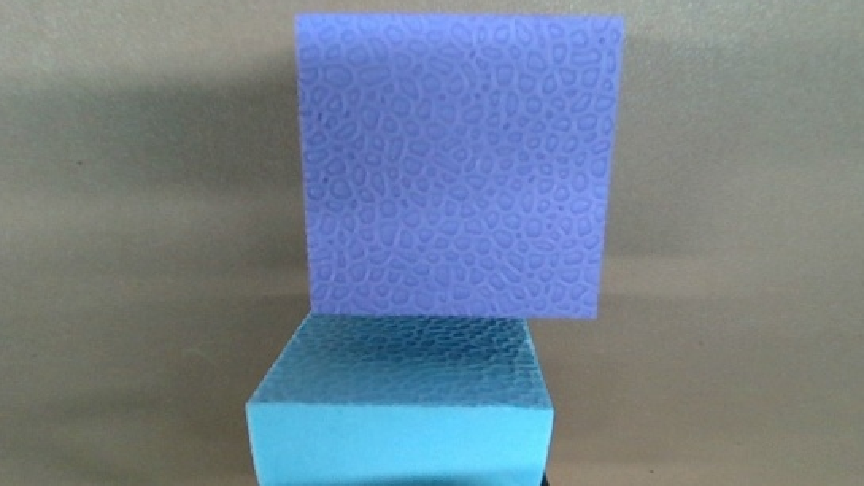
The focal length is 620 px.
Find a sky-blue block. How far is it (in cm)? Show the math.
Pixel: (401, 431)
Edge pixels: (258, 478), (542, 478)
Size in pixels = 542 − 258 = 284 px
True size ≈ 5.7 cm
Distance = focal length × true size ÷ size in pixels = 620 × 5.7 ÷ 284 = 12.4 cm
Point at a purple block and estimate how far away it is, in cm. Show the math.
Pixel: (456, 132)
Edge pixels: (304, 164), (610, 167)
Size in pixels = √((610 − 304)² + (167 − 164)²) = 306 px
True size ≈ 5.9 cm
Distance = focal length × true size ÷ size in pixels = 620 × 5.9 ÷ 306 = 12.0 cm
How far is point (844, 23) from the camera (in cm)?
16.3
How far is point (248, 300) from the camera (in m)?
0.192
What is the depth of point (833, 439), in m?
0.207
